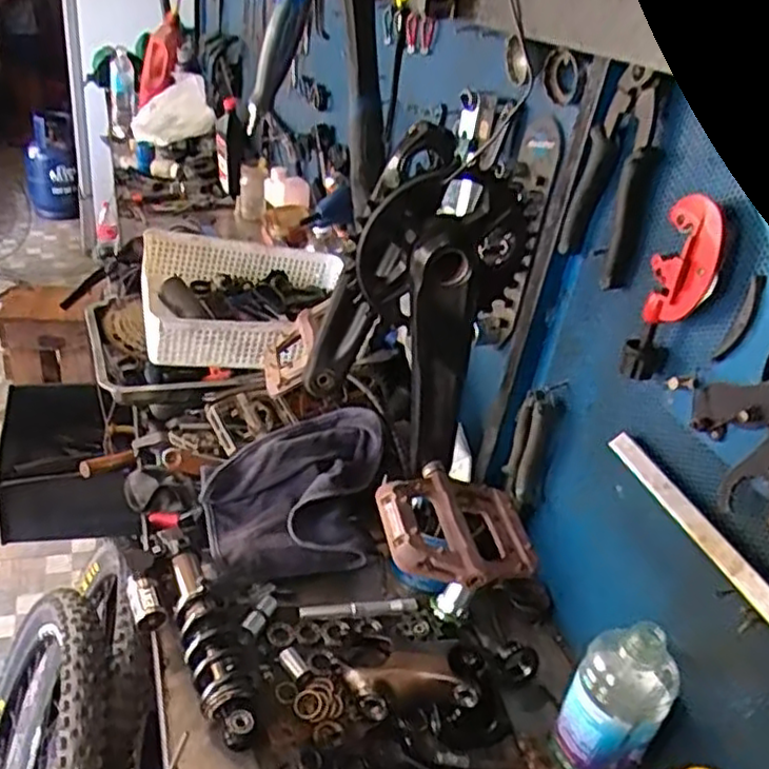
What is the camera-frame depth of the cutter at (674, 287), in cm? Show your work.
Edges: (706, 194), (648, 379)
Actual size parallel to the image plane ~ 15.3 cm
Size in the image = sqrt((706 - 648)**2 + (379 - 194)**2) = 194 px
Focal length ~ 720 px
Distance = focal length * actual size / size in the image = 720 * 15.3 / 194 = 56.8 cm
